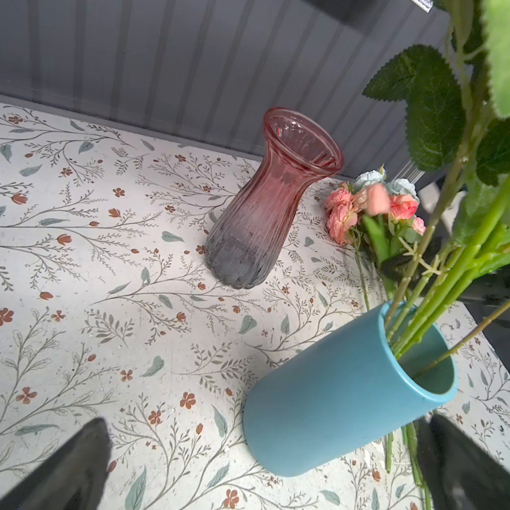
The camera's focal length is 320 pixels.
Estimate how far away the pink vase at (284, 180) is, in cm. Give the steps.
Actual size ~ 22.3 cm
Opposite edges: (235, 287), (312, 121)
Apparent size = sqrt((312 - 235)**2 + (287 - 121)**2) = 183 px
Depth = focal length * actual size / apparent size = 320 * 22.3 / 183 = 39.0 cm
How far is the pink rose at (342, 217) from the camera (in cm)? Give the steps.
Actual size ~ 7.3 cm
Opposite edges: (337, 242), (346, 203)
Apparent size = sqrt((346 - 337)**2 + (242 - 203)**2) = 40 px
Depth = focal length * actual size / apparent size = 320 * 7.3 / 40 = 58.4 cm
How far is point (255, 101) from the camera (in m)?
0.632
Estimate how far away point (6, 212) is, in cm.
37.3
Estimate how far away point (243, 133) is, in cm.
68.1
